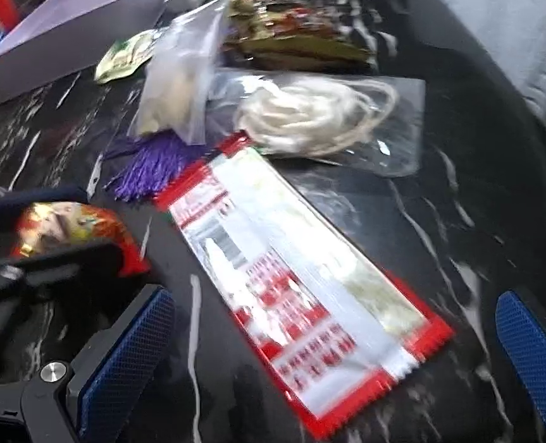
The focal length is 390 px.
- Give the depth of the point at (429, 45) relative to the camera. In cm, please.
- 23.5 cm
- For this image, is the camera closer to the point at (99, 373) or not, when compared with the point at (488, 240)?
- yes
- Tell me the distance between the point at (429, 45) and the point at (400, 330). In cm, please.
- 20.5 cm
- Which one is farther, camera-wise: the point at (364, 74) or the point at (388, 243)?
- the point at (364, 74)
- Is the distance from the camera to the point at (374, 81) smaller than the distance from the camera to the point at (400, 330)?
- no
